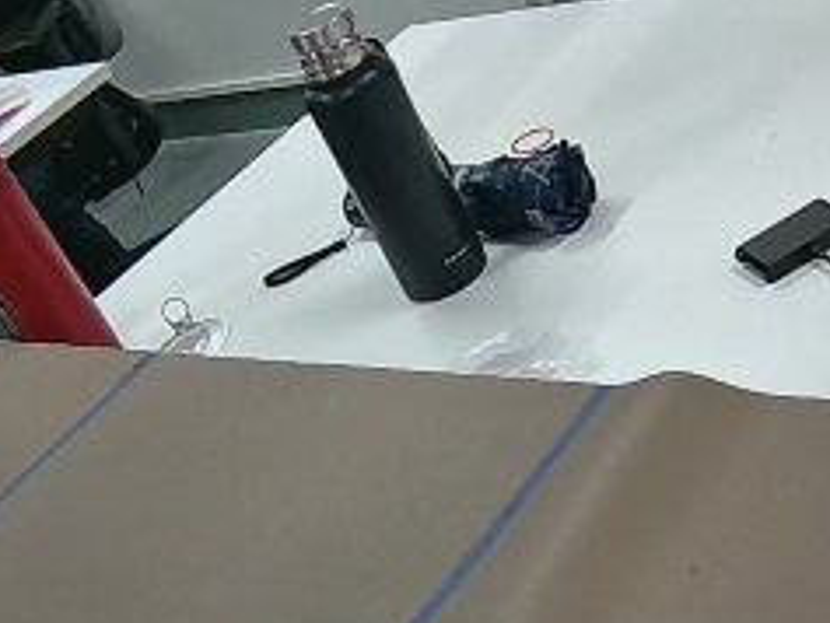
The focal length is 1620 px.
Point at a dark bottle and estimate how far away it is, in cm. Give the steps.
Location: (393, 162)
Edge pixels: (311, 13), (457, 288)
Apparent size = sqrt((457 - 311)^2 + (288 - 13)^2) = 311 px
True size: about 23.0 cm
Distance = focal length * true size / apparent size = 1620 * 23.0 / 311 = 119.8 cm
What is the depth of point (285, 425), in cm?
94.9
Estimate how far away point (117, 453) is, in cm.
101.0
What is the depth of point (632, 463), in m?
0.774
